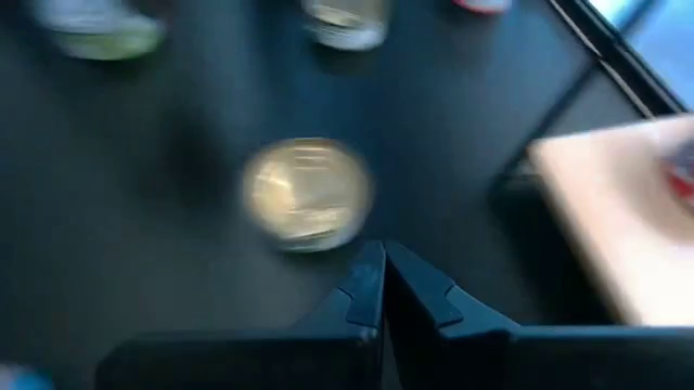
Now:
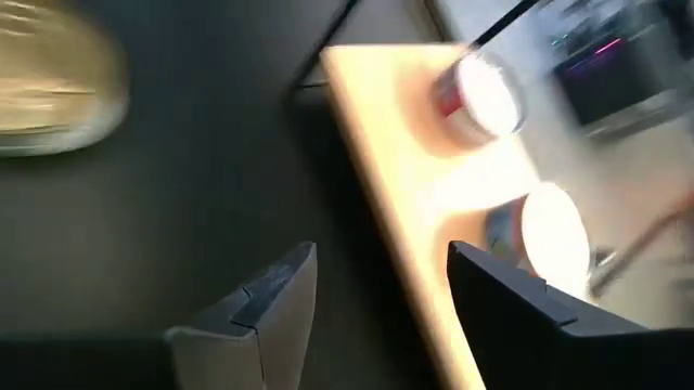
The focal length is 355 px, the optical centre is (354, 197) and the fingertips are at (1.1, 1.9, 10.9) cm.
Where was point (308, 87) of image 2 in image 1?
[514, 178]
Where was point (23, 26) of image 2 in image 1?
[310, 163]
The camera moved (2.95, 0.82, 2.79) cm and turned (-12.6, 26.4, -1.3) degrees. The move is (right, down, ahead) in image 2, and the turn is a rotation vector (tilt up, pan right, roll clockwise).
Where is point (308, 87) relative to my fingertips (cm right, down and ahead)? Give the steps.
Same point in image 1: (514, 178)
Lens distortion: small
Without the rotation = (514, 178) rotated by (12.6, -26.4, 1.3) degrees = (344, 103)
Disparity in x = 344 - 308 = 36 px
Pixels from centre = 344 - 354 = -10 px
Depth = (focal length × move right - pixels from centre × move ahead) / disparity = (355 × 2.95 - (-10) × 2.79) / 36 = (1047.25 - (-27.9)) / 36 = 1075.15 / 36 = 29.9 cm
Right of the camera = (x - centre x) × depth / focal length = (308 - 354) × 29.9 / 355 = -3.9 cm
Down from the camera = (y - centre y) × depth / focal length = (87 - 197) × 29.9 / 355 = -9.3 cm
From the fingertips = (right, down, depth) - fingertips = (-3.9, -9.3, 29.9) - (1.1, 1.9, 10.9) = (-5.0, -11.2, 19.0) cm
Between the fingers? no
